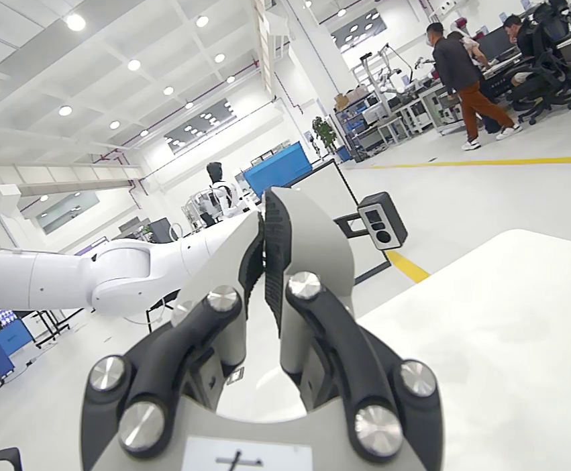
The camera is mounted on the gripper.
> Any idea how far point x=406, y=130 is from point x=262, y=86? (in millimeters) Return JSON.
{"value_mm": 3026}
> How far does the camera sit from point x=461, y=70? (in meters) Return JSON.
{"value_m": 3.79}
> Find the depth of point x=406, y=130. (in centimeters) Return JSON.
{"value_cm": 651}
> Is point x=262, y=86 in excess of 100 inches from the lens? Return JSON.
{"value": true}
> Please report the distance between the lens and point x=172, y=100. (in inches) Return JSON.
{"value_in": 243}
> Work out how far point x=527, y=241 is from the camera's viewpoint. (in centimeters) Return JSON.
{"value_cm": 59}
